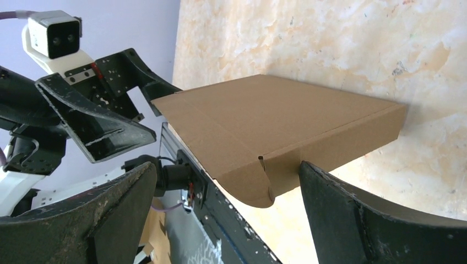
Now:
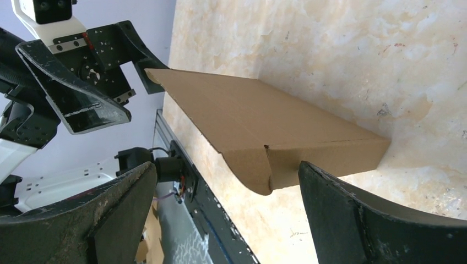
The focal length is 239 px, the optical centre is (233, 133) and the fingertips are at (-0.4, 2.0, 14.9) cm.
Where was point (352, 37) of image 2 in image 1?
[358, 6]
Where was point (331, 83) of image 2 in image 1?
[341, 55]
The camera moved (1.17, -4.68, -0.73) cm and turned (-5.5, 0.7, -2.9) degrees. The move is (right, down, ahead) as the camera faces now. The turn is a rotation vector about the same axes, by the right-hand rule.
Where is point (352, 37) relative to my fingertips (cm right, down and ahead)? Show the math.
In image 1: (358, 6)
Lens distortion: small
Without the rotation = (358, 6) rotated by (5.5, -0.7, 2.9) degrees = (368, -17)
Parallax in y = -17 - 37 = -54 px
Pixels from centre = -17 - 133 = -150 px
Depth = (focal length · move down - pixels from centre · move ahead) / parallax = (239 · (-4.68) - (-150) · (-0.73)) / (-54) = (-1118.52 - 109.5) / (-54) = -1228.02 / (-54) = 22.7 cm
Right of the camera ≈ 11.4 cm
Down from the camera ≈ -9.3 cm
Offset = (right, down, depth) - fingertips = (11.4, -9.3, 22.7) - (-0.4, 2.0, 14.9) = (11.8, -11.3, 7.8) cm
Between the fingers? no
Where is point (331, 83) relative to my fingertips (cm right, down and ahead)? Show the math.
In image 1: (341, 55)
Lens distortion: small
Without the rotation = (341, 55) rotated by (5.5, -0.7, 2.9) degrees = (346, 35)
Parallax in y = 35 - 83 = -48 px
Pixels from centre = 35 - 133 = -98 px
Depth = (focal length · move down - pixels from centre · move ahead) / parallax = (239 · (-4.68) - (-98) · (-0.73)) / (-48) = (-1118.52 - 71.54) / (-48) = -1190.06 / (-48) = 24.8 cm
Right of the camera = (x - centre x) · depth / focal length = (331 - 233) · 24.8 / 239 = 10.2 cm
Down from the camera = (y - centre y) · depth / focal length = (83 - 133) · 24.8 / 239 = -5.2 cm
Offset = (right, down, depth) - fingertips = (10.2, -5.2, 24.8) - (-0.4, 2.0, 14.9) = (10.6, -7.2, 9.9) cm
Between the fingers? no
